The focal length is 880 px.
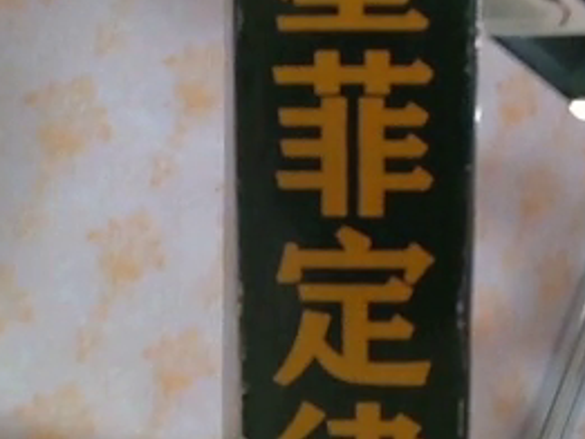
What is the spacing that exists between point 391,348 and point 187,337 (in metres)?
0.587

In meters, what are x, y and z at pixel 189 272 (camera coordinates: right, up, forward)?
(-0.071, -0.037, 0.624)

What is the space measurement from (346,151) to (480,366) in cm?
78.8

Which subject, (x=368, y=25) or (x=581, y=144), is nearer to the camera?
(x=368, y=25)

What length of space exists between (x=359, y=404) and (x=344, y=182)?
0.014 m

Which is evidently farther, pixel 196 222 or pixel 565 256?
pixel 565 256

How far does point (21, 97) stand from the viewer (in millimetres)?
541

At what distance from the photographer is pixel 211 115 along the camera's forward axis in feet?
2.006

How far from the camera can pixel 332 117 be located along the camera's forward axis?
0.182ft

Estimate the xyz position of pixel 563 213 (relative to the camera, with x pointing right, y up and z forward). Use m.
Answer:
(0.264, 0.006, 0.840)

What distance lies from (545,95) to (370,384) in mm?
780

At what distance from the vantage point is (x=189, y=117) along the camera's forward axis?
602mm

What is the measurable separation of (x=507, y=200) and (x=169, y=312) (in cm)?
33.9

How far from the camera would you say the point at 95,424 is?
1.986 ft

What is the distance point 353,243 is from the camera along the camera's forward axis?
0.182 ft

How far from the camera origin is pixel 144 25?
0.574 m

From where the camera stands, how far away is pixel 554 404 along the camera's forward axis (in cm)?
86.0

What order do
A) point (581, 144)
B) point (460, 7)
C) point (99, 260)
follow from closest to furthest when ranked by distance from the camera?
point (460, 7) < point (99, 260) < point (581, 144)

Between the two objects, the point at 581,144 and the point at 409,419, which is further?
the point at 581,144

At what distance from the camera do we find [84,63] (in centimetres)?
55.7

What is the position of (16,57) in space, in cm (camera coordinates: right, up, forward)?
(-16.1, 9.5, 53.5)

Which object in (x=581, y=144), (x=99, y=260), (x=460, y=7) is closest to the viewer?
(x=460, y=7)

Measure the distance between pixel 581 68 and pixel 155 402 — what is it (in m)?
3.206
